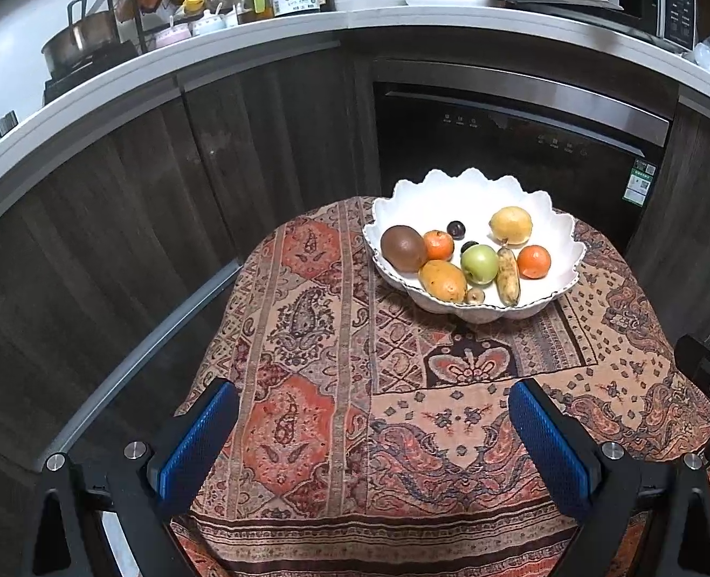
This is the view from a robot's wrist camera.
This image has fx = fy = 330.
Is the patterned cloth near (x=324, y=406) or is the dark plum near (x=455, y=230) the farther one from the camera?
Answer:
The dark plum.
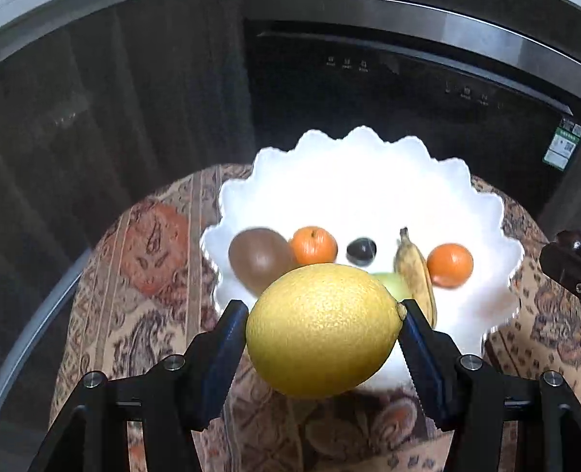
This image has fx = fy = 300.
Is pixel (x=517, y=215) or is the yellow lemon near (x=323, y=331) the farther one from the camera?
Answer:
Pixel (x=517, y=215).
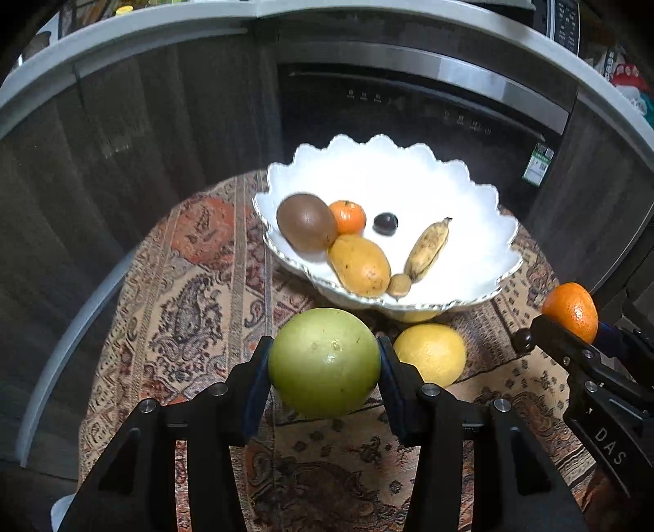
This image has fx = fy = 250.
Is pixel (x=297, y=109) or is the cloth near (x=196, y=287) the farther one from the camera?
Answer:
Pixel (x=297, y=109).
